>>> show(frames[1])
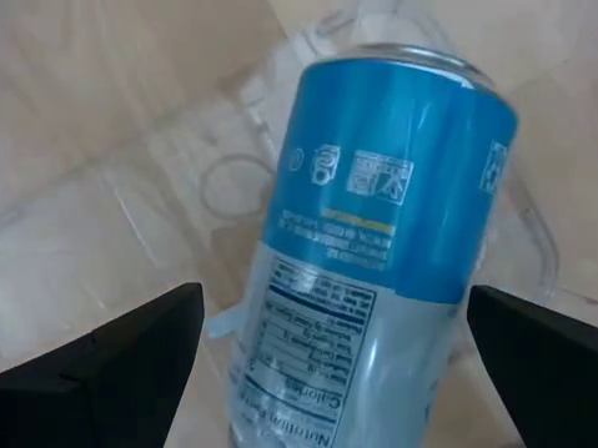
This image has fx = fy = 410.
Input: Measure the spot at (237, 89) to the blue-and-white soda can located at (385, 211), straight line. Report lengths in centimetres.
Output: Looks like 9.9 cm.
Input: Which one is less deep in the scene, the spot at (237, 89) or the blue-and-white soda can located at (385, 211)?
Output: Going with the blue-and-white soda can located at (385, 211).
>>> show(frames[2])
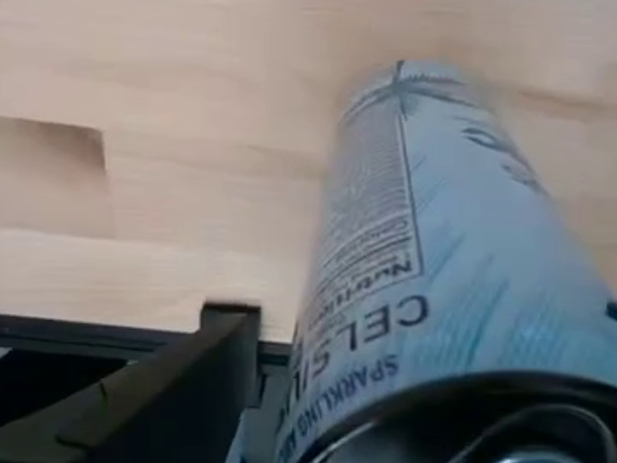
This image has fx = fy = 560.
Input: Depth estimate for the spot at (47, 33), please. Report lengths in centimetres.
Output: Looks like 20.5 cm.
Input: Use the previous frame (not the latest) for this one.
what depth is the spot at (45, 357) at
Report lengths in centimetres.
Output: I'd say 6.4 cm.
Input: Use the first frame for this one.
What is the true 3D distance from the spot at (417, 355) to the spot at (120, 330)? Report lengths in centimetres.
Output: ~6.6 cm
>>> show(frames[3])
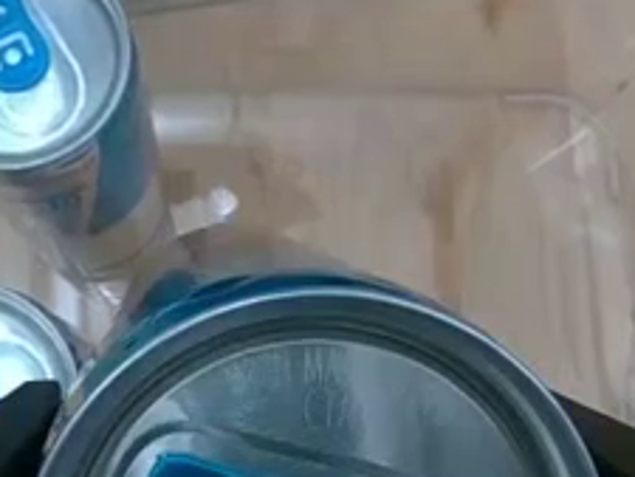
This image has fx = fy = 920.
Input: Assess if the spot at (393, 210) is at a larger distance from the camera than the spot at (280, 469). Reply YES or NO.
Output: YES
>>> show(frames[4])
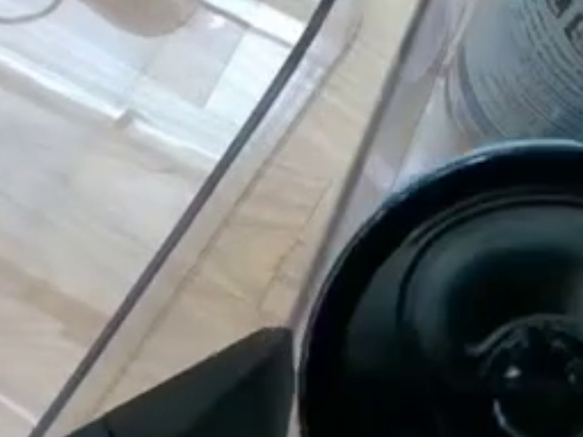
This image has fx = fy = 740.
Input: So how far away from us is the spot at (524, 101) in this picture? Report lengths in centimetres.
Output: Depth: 14.2 cm.
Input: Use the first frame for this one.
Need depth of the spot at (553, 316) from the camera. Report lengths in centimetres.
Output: 8.5 cm or so.
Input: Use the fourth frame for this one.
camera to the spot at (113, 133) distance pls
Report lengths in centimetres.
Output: 25.3 cm.
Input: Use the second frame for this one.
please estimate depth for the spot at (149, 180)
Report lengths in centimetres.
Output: Close to 23.3 cm.
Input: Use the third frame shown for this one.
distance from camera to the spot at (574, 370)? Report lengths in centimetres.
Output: Looks like 33.5 cm.
